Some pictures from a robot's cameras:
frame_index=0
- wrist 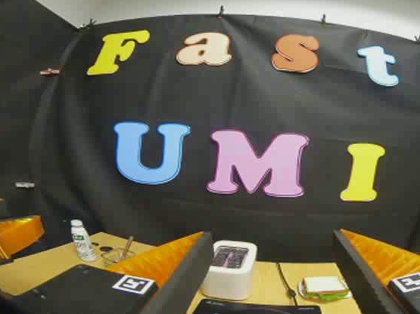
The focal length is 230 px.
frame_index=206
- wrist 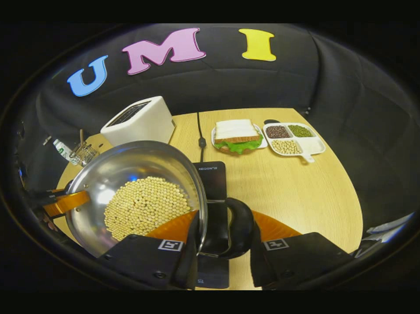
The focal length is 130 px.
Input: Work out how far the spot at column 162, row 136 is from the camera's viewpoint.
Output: ~33.7 centimeters.
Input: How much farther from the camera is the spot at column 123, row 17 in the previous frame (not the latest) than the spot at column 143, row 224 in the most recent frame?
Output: 71.6 centimeters.
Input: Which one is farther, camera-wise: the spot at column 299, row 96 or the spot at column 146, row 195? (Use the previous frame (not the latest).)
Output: The spot at column 146, row 195.
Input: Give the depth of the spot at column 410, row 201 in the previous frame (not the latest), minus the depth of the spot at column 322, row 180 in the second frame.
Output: 43.4 centimeters.
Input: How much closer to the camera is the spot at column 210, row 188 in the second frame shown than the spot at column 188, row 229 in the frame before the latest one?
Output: 65.1 centimeters.
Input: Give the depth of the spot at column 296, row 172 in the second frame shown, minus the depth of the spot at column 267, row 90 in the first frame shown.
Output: -54.0 centimeters.
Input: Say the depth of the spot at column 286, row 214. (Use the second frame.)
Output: ~17.7 centimeters.
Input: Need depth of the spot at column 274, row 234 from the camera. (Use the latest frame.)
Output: ~7.0 centimeters.
